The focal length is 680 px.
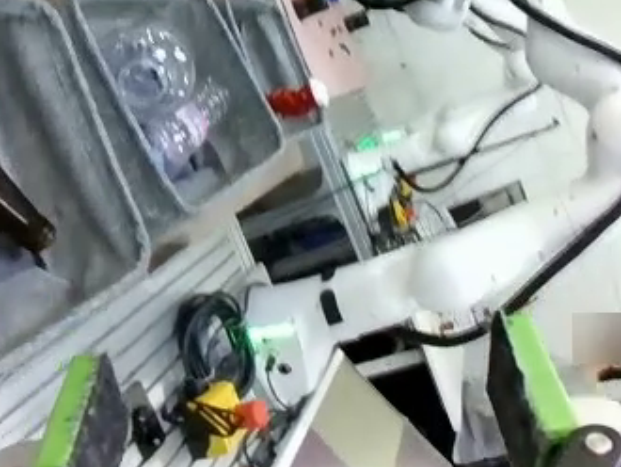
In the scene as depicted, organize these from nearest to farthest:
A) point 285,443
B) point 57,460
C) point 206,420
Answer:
1. point 57,460
2. point 206,420
3. point 285,443

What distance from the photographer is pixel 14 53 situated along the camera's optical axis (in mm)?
465

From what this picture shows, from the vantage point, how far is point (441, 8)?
1181 millimetres

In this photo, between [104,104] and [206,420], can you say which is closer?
[104,104]

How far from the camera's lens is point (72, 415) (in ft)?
0.407

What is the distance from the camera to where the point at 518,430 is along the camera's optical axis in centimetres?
12.7

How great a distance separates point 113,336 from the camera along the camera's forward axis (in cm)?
77.2

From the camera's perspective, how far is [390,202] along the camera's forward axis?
7.539ft

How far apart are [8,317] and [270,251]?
7.320ft

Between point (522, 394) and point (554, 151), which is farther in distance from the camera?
point (554, 151)

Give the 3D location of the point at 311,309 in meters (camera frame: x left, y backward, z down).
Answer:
(-0.002, -1.041, 0.117)

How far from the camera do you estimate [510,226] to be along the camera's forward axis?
0.908 metres

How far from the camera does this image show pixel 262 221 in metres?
2.242

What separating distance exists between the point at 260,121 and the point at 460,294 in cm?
37.2

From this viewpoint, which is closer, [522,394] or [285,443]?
[522,394]

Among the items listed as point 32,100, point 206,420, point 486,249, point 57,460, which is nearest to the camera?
point 57,460

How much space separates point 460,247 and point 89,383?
0.833 meters

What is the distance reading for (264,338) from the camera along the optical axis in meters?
1.045

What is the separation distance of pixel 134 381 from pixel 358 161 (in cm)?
144.9

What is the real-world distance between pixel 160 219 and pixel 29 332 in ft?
0.458

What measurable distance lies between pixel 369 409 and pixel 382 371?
3.335 feet

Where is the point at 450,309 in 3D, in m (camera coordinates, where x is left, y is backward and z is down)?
(-0.197, -0.945, 0.109)

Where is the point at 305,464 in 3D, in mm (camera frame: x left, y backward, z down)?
(5, -1007, 354)
